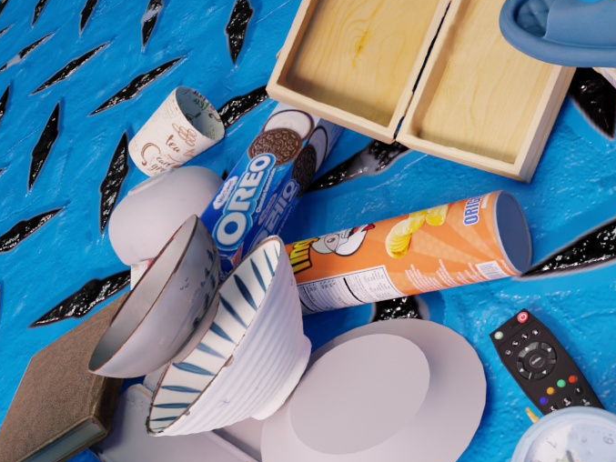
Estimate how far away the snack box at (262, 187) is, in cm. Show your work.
Opposite edges: (326, 120), (224, 272)
True size ≈ 17.6 cm
Size in the image = sqrt((326 - 224)^2 + (272 - 120)^2) = 183 px
Focal length ≈ 830 px
Depth = focal length * true size / size in the image = 830 * 17.6 / 183 = 79.8 cm
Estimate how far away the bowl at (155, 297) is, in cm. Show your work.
Opposite edges: (199, 218), (100, 376)
True size ≈ 14.7 cm
Size in the image = sqrt((199 - 100)^2 + (376 - 218)^2) = 186 px
Depth = focal length * true size / size in the image = 830 * 14.7 / 186 = 65.6 cm
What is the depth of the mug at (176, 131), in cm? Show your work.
Opposite edges: (140, 171), (209, 102)
True size ≈ 12.1 cm
Size in the image = sqrt((209 - 140)^2 + (171 - 102)^2) = 98 px
Depth = focal length * true size / size in the image = 830 * 12.1 / 98 = 102.5 cm
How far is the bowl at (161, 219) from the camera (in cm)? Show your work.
Opposite edges: (117, 256), (211, 169)
True size ≈ 13.4 cm
Size in the image = sqrt((211 - 117)^2 + (256 - 169)^2) = 128 px
Depth = focal length * true size / size in the image = 830 * 13.4 / 128 = 86.9 cm
